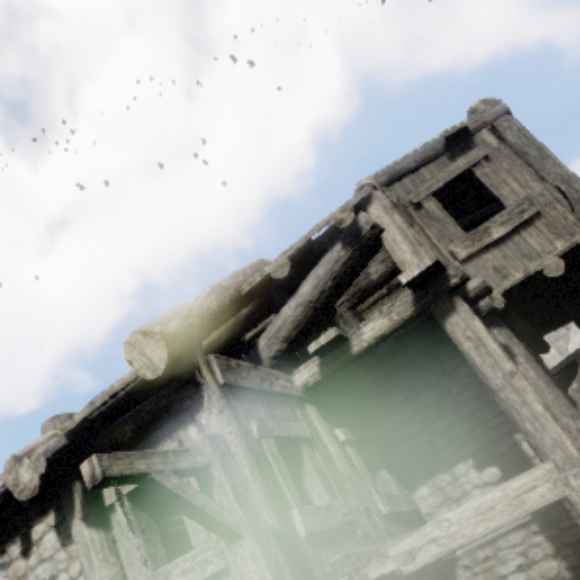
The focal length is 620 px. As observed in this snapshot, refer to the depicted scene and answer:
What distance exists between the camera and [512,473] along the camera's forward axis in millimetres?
9670

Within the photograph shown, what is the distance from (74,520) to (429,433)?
5867mm

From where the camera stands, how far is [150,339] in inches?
259

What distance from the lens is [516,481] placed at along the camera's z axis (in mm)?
7495

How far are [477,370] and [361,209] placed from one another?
283 centimetres

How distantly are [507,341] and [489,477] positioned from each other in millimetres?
2106

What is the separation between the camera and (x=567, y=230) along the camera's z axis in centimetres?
1038

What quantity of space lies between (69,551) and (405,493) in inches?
206

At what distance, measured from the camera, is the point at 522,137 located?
10947 millimetres

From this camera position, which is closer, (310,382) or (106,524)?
(106,524)

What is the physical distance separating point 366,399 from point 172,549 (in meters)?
4.89

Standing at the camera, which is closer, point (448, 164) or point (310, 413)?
point (310, 413)

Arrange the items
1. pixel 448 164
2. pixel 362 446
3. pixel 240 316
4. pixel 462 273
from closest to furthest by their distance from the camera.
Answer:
pixel 462 273
pixel 362 446
pixel 448 164
pixel 240 316

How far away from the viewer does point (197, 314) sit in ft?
25.1

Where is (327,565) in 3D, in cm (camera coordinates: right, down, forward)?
(39, 296, 644)

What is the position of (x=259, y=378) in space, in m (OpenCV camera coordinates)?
(-0.43, 1.20, 8.15)

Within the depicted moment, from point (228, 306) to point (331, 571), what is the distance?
12.8ft

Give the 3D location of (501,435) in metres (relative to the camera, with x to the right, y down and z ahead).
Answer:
(3.16, 2.28, 9.88)

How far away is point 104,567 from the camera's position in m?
6.75

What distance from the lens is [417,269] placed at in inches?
319

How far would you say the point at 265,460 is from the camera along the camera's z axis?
23.0ft

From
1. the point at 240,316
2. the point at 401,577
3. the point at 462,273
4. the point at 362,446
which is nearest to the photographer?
the point at 401,577

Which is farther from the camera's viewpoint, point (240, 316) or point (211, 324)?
point (240, 316)
